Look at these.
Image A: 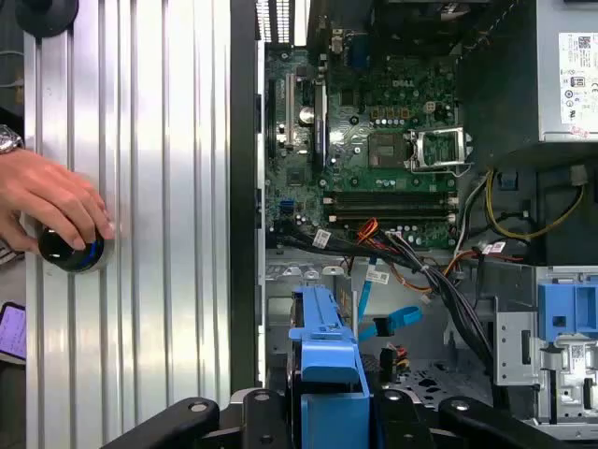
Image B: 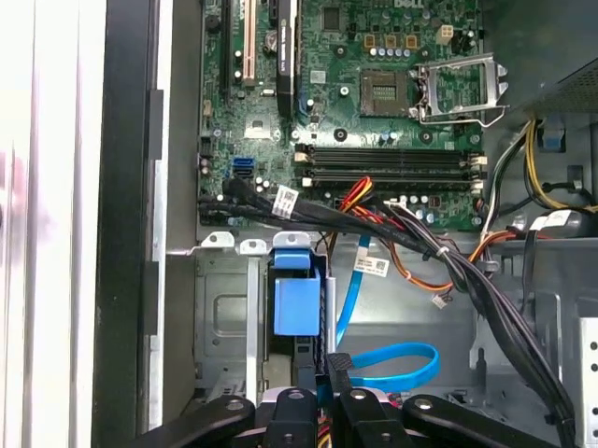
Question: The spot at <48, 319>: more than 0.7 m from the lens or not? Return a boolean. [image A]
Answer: false

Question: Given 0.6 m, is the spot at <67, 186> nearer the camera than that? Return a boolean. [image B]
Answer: true

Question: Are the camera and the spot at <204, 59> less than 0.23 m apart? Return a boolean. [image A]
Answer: false

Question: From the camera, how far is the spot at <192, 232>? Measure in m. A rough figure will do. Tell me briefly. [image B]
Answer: 0.30 m or so.

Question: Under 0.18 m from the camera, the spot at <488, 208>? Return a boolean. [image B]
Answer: false

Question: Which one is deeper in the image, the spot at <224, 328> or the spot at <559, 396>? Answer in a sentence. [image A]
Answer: It's the spot at <224, 328>.

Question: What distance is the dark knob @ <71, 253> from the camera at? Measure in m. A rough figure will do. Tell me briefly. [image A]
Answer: Around 0.41 m.

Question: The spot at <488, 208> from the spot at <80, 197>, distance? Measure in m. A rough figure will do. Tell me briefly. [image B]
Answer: approx 0.36 m

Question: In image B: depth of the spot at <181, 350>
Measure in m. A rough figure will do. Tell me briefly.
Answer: 0.27 m or so.

